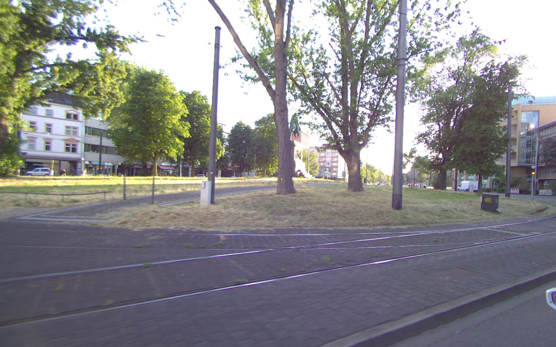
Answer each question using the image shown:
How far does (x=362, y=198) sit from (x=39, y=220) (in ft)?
47.9

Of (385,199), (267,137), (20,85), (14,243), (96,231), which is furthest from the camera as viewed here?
(267,137)

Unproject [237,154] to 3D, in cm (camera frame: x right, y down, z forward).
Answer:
(-1014, -452, 7283)

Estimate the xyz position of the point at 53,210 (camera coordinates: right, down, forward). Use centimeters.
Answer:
(-764, 123, 989)

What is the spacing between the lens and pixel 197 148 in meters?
48.4

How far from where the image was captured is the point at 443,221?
11615 millimetres

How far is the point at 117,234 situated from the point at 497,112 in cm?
3626

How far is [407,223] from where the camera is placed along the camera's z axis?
408 inches

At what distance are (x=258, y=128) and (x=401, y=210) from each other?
199 feet

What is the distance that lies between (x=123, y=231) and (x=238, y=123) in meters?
69.7

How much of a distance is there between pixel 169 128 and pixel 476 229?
1458 inches

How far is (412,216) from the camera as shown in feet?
38.2

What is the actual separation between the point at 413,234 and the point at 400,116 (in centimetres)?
487

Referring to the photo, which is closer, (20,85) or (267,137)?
(20,85)

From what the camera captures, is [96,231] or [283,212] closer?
[96,231]

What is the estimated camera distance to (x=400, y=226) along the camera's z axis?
9834 mm

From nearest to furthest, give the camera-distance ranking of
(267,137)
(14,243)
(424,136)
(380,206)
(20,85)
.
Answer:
(14,243) < (380,206) < (20,85) < (424,136) < (267,137)

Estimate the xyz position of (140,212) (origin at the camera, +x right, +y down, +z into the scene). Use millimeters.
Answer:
(-4525, 1241, 9520)

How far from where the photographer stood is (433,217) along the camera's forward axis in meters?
12.3

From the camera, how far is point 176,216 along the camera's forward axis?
9183mm

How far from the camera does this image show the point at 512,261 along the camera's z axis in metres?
6.23

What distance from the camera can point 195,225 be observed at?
839cm

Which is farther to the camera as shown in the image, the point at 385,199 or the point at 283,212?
the point at 385,199
